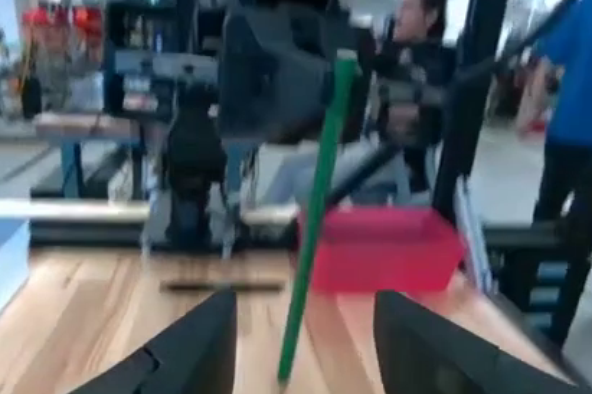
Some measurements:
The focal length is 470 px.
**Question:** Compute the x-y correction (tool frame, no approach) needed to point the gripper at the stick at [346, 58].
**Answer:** Right: 2.5 cm, up: 5.8 cm

